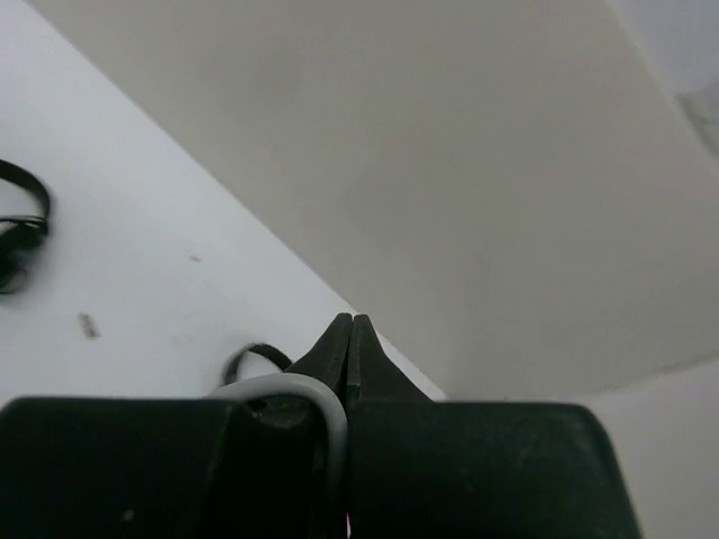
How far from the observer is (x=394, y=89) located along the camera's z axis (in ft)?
1.754

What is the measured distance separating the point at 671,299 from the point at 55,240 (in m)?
0.782

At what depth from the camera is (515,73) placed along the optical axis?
18.98 inches

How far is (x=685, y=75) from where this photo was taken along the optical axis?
19.75 inches

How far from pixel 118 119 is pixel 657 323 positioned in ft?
2.730

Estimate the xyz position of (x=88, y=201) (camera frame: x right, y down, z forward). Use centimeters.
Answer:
(-35.6, -8.2, 55.2)

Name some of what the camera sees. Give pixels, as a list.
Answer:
- cable (328, 413)

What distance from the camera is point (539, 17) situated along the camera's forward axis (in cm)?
44.1

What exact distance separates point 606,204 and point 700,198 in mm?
97

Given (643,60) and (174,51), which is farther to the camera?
(174,51)

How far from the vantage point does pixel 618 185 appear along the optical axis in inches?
20.58

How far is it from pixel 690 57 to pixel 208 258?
656 mm

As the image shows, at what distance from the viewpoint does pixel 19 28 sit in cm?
59.3

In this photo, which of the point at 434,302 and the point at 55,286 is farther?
the point at 434,302

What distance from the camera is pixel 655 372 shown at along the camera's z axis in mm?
676

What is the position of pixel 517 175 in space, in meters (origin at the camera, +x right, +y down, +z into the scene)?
(0.186, -0.114, 0.554)

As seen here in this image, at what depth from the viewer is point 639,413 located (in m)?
0.654

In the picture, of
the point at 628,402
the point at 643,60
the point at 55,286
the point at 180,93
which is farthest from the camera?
the point at 628,402
